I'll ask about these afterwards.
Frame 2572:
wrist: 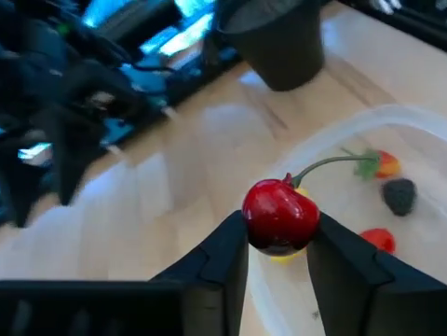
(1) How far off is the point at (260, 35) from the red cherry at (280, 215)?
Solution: about 0.261 m
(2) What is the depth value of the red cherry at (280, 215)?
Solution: about 0.087 m
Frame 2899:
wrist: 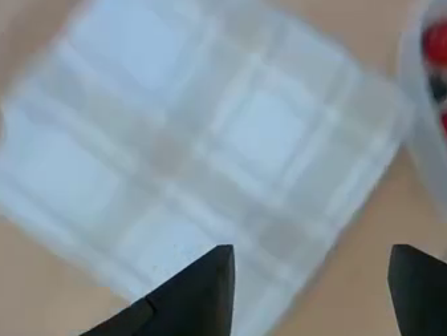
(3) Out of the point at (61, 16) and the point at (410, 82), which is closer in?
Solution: the point at (410, 82)
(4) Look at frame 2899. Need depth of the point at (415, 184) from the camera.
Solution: about 0.242 m
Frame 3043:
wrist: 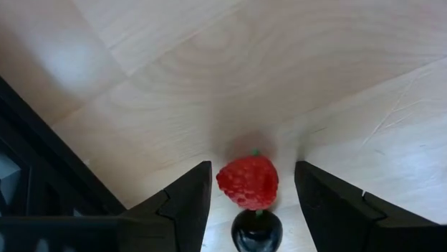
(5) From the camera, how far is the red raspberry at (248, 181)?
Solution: about 0.100 m
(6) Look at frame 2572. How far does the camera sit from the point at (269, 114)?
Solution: about 0.363 m
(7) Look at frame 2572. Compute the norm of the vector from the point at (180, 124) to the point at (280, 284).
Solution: about 0.288 m
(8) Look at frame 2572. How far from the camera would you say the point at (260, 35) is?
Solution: about 0.302 m
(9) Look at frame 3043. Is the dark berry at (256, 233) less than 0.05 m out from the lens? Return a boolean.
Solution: false
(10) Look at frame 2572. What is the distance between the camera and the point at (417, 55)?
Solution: about 0.293 m
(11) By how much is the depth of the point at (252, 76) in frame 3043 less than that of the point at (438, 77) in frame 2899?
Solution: 0.137 m
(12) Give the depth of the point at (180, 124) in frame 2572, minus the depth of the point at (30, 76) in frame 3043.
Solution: 0.346 m
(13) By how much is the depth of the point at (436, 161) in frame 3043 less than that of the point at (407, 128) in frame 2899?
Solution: 0.112 m
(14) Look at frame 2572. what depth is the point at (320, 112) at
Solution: about 0.320 m
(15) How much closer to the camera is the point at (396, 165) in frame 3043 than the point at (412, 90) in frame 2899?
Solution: 0.122 m
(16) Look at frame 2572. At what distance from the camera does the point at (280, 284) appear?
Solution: about 0.236 m
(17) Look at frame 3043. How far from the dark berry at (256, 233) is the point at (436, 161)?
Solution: about 0.086 m
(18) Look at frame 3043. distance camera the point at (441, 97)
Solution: about 0.085 m
